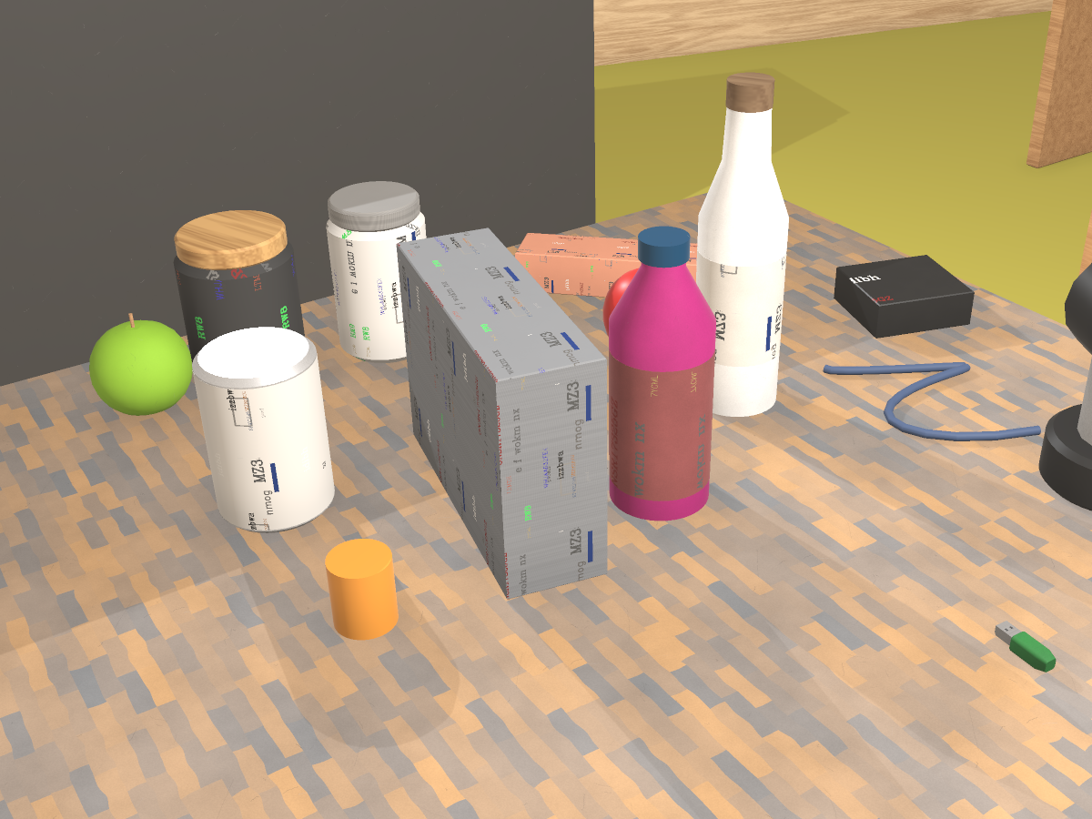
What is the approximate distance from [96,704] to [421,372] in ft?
0.934

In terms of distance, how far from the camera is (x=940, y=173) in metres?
3.143

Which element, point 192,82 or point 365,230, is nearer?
point 365,230

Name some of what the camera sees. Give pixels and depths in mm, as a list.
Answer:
- box (507, 409): 694 mm
- cylinder (362, 589): 712 mm

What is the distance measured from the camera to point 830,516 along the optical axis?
0.819 m

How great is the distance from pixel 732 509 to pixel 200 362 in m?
0.338

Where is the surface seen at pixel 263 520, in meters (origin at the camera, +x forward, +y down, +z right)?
(0.810, 0.068, -0.174)

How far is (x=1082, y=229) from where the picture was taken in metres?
2.830

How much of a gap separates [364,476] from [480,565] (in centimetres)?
12.9

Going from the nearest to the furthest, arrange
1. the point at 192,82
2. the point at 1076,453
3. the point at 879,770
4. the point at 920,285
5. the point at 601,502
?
the point at 879,770
the point at 601,502
the point at 1076,453
the point at 920,285
the point at 192,82

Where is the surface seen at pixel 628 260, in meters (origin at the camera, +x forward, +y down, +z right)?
(1.076, -0.121, 0.067)

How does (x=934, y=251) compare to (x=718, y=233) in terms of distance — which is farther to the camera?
(x=934, y=251)

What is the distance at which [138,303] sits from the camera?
1.331 meters

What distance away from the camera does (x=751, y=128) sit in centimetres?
83.6

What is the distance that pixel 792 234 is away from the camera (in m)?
1.202

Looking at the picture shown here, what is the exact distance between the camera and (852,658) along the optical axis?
706mm

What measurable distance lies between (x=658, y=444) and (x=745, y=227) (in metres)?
0.165

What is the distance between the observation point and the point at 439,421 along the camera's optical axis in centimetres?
82.8
